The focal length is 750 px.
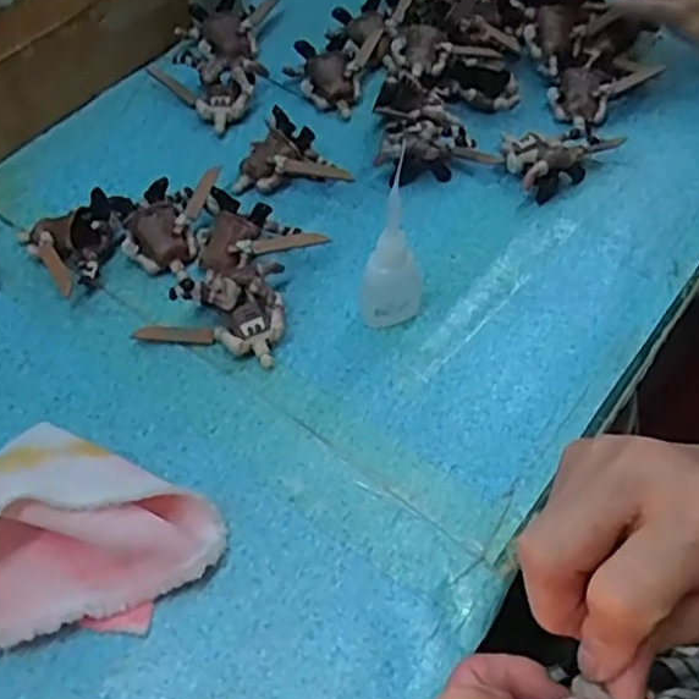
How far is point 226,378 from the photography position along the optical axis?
41.1cm

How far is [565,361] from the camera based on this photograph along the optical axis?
420mm

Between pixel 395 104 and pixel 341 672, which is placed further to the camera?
pixel 395 104

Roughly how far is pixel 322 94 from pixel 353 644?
1.199 ft

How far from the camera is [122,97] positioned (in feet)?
1.79

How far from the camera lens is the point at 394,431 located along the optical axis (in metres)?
0.39

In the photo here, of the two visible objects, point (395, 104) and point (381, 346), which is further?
point (395, 104)

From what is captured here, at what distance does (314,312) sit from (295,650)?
185mm

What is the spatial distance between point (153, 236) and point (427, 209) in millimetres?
171

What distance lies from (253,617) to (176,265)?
208 millimetres

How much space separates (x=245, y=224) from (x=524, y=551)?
0.27 m

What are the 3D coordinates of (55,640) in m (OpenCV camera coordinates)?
(-0.130, 0.129, 0.333)

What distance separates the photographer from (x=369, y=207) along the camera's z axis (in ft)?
1.58

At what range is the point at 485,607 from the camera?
0.34 m

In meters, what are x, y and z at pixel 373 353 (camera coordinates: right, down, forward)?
(0.013, 0.002, 0.421)

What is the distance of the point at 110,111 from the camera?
21.17 inches

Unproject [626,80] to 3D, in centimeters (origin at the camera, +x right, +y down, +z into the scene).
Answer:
(19.2, -18.7, 52.1)

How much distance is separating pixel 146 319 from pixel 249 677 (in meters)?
0.20

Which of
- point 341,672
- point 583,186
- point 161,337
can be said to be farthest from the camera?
point 583,186

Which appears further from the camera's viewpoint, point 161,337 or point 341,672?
point 161,337

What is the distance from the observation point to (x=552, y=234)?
0.47m

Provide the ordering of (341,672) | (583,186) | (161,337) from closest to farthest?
(341,672) < (161,337) < (583,186)

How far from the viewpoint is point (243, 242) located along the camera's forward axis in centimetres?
43.4
